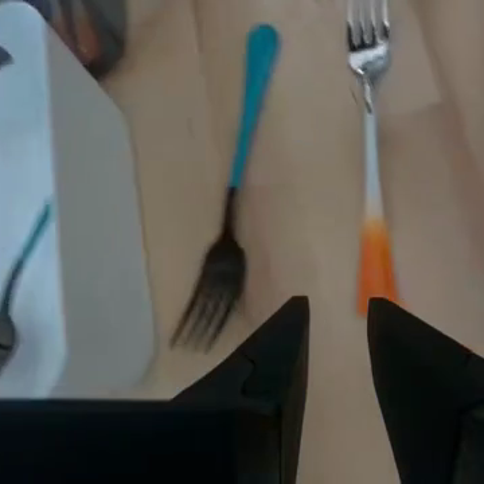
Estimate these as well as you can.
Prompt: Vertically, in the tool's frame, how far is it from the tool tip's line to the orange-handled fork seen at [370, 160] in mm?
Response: up: 18

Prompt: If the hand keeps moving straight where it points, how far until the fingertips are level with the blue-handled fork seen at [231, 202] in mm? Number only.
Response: 146

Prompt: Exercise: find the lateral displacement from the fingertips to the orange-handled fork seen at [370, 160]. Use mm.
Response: right: 25

